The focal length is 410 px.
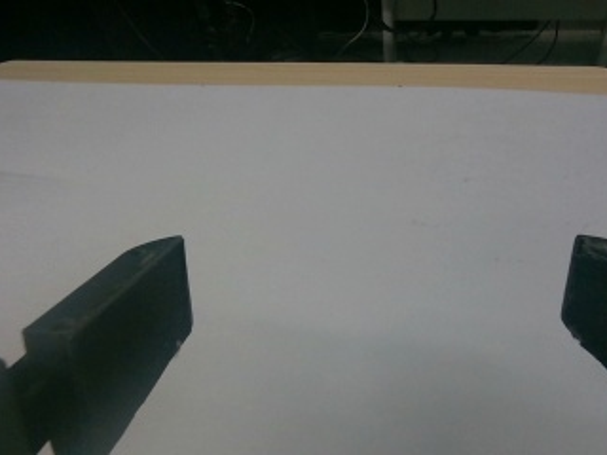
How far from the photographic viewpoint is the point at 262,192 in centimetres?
29.9

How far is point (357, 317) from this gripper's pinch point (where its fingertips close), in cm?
10.8

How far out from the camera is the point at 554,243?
223 mm

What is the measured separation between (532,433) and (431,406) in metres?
0.040

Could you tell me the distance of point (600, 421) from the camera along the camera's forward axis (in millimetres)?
157

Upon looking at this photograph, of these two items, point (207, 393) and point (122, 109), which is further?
point (122, 109)

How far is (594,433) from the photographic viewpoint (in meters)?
0.154

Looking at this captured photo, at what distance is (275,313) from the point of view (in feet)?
0.730

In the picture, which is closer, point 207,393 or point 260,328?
point 207,393

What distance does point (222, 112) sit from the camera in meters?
0.395

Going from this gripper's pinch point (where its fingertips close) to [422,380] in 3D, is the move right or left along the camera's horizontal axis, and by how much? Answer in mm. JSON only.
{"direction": "right", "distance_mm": 36}

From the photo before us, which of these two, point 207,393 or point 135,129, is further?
point 135,129

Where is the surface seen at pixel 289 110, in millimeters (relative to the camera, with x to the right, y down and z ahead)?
(-12, -106, 378)

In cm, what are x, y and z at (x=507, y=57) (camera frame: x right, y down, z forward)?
(82.3, -68.6, 159.4)

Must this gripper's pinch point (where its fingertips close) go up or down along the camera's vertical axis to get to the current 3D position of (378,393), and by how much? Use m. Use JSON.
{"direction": "down", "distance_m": 0.066}

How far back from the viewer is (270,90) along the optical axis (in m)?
0.411

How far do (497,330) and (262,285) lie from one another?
0.127 meters

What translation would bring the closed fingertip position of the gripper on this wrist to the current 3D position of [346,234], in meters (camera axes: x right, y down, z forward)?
(0.009, -0.004, 0.145)

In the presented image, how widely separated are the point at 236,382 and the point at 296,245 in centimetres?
9.0

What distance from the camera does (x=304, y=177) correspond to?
0.304 m

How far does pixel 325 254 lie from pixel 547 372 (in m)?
0.129

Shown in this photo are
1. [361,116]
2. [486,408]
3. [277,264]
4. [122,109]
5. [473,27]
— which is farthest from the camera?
[473,27]

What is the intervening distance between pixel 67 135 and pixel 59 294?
222mm

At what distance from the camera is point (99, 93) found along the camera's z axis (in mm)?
475

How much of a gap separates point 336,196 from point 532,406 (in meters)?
0.169

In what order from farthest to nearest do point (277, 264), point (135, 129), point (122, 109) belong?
point (122, 109) > point (135, 129) > point (277, 264)

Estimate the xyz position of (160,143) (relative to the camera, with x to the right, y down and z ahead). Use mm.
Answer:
(-126, -75, 374)
